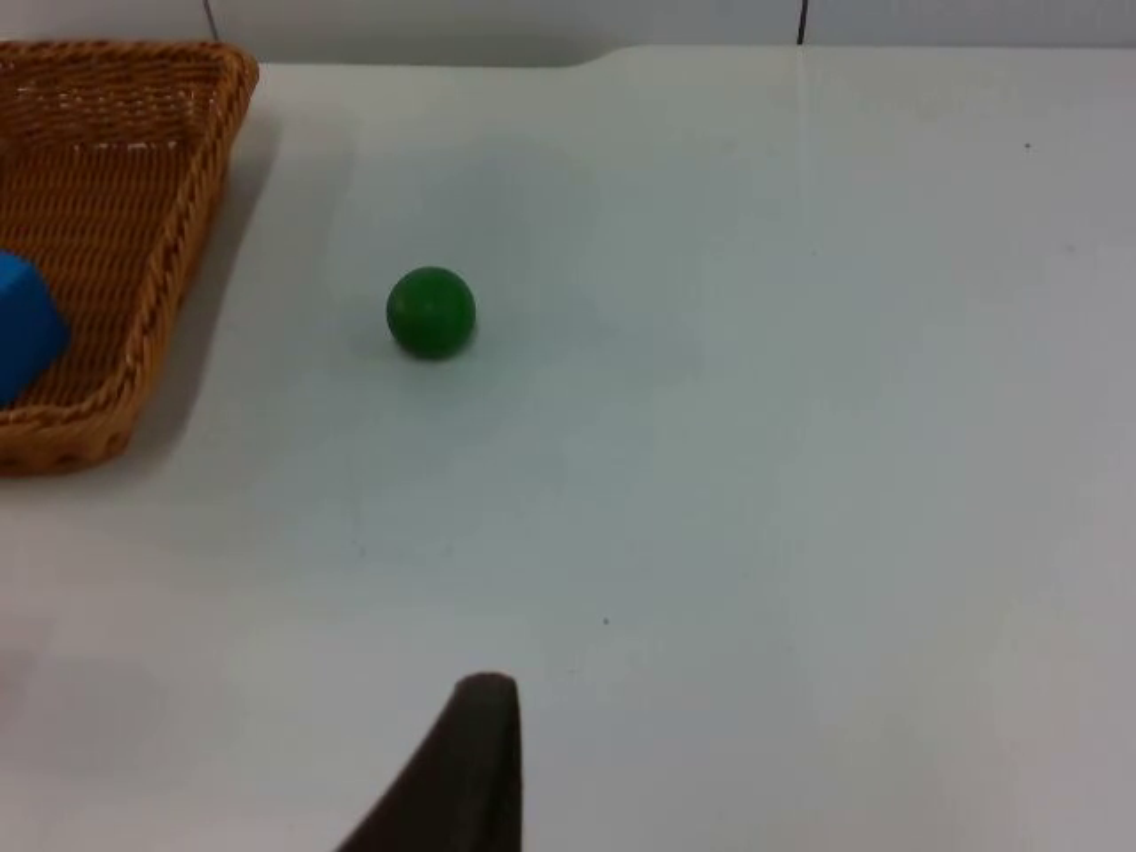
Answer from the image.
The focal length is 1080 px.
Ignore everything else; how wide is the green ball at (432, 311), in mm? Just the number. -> 43
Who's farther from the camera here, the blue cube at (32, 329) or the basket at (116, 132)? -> basket
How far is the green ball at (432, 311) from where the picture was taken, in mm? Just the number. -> 525
